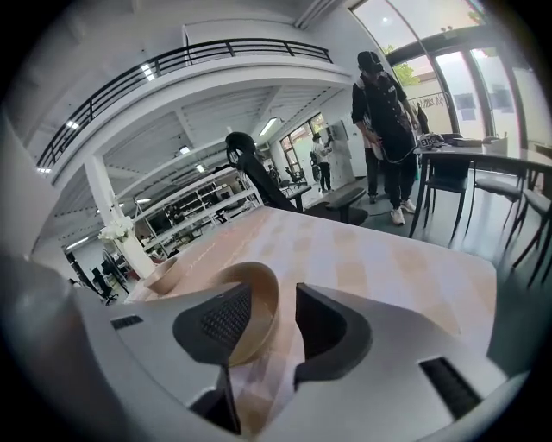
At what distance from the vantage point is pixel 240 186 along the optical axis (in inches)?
99.01

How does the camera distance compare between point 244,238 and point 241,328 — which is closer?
point 241,328

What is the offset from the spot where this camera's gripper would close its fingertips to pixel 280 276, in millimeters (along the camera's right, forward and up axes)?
(16, 67, -27)

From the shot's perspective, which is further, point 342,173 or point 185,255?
point 342,173

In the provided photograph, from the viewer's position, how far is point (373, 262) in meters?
0.123

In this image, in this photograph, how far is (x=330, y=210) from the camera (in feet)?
1.906

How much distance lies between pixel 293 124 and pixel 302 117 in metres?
0.432

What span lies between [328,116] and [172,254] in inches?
182.73

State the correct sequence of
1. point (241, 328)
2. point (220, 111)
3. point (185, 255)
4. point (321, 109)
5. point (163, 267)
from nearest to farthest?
point (241, 328), point (163, 267), point (185, 255), point (220, 111), point (321, 109)

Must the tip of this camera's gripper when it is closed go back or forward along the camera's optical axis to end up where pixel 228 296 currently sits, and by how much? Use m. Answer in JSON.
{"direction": "back", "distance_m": 0.031}

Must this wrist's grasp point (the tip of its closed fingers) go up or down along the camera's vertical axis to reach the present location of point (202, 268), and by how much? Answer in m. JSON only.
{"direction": "down", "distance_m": 0.070}

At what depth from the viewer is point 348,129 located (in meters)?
2.563

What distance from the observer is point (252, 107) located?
8.231ft

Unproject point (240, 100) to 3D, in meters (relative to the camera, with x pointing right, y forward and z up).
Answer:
(-0.706, 2.083, 2.449)

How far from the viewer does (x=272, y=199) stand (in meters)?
0.593

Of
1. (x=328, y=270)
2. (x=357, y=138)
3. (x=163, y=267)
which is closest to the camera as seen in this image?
(x=328, y=270)

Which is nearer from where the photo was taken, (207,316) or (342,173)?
(207,316)

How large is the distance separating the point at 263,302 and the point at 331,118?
413.7 cm

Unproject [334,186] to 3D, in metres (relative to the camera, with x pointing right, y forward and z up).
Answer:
(1.823, 3.707, 1.021)

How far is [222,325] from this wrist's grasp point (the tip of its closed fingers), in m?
0.051

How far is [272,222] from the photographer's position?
1.239 feet

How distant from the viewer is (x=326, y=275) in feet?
0.461

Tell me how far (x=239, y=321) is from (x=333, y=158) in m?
4.102

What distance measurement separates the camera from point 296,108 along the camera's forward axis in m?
3.265

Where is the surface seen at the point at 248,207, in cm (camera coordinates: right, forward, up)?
(-48.1, 239.9, 22.1)

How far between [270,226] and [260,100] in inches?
133.98

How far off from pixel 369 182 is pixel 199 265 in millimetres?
2217
